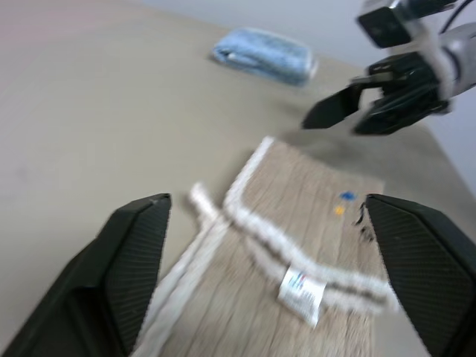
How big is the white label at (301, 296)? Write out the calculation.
Actual size: about 2.4 cm
Edge pixels: (280, 287), (319, 305)
Size in pixels = sqrt((319 - 280)^2 + (305 - 287)^2) = 43 px
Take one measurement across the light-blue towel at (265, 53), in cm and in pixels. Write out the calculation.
Actual size: about 16.2 cm
Edge pixels: (220, 40), (316, 69)
Size in pixels = sqrt((316 - 220)^2 + (69 - 40)^2) = 100 px
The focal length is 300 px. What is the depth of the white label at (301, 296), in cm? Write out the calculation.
Depth = focal length * actual size / size in pixels = 300 * 2.4 / 43 = 16.7 cm
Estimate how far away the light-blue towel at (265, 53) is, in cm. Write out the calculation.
Depth = focal length * actual size / size in pixels = 300 * 16.2 / 100 = 48.6 cm
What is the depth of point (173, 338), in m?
0.140
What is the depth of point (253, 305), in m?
0.162
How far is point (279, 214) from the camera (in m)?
0.225
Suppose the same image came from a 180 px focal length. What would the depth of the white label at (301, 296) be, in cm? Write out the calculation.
Depth = focal length * actual size / size in pixels = 180 * 2.4 / 43 = 10.0 cm
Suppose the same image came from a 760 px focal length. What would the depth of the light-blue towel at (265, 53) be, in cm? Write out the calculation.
Depth = focal length * actual size / size in pixels = 760 * 16.2 / 100 = 123.1 cm
